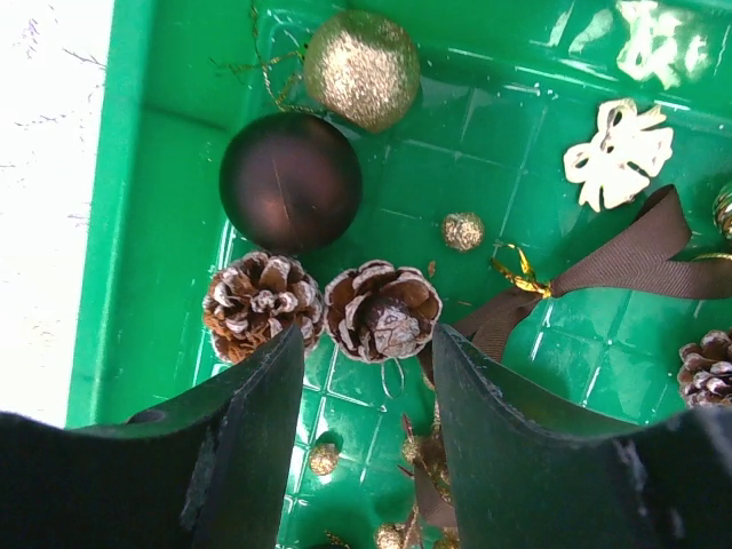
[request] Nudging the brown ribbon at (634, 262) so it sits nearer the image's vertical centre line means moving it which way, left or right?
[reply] left
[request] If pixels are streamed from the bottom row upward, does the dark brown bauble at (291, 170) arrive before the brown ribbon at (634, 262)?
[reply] no
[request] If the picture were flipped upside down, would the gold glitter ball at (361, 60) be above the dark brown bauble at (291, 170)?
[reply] no
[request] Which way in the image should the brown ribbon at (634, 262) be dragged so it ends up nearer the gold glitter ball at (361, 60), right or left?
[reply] left
